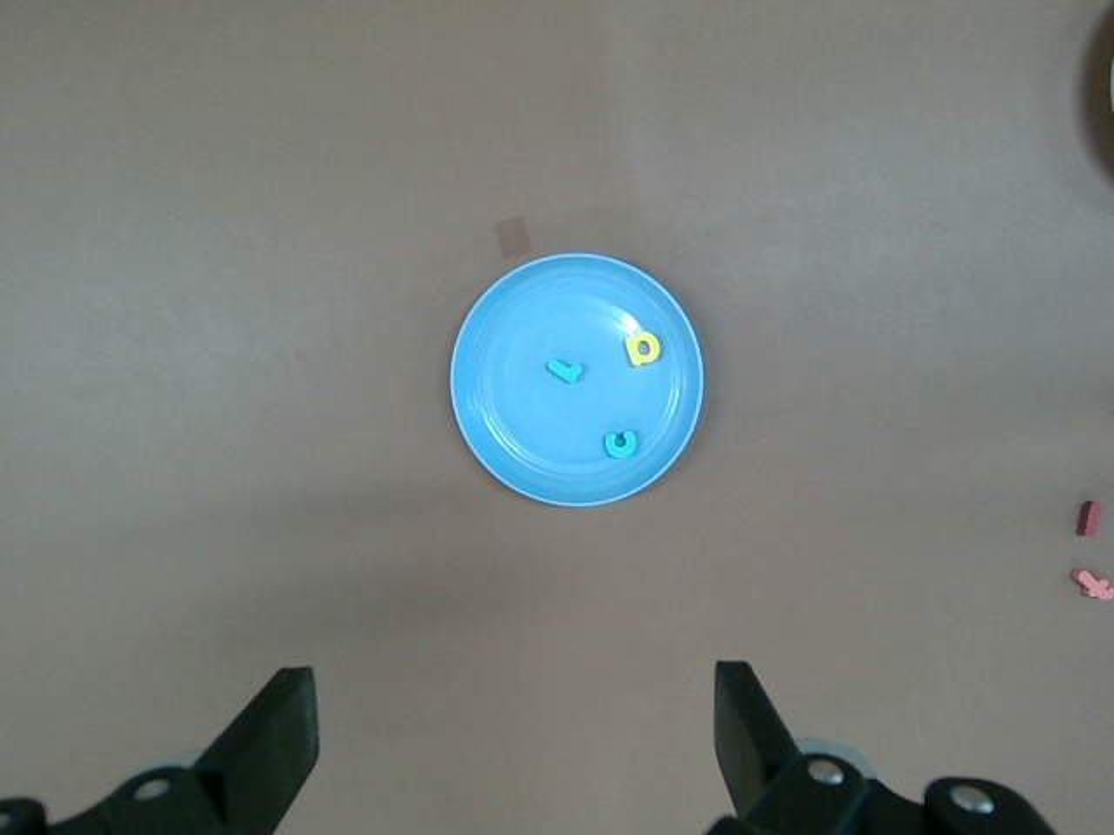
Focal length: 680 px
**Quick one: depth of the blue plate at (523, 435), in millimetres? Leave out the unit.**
550

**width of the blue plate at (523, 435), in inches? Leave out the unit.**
7.8

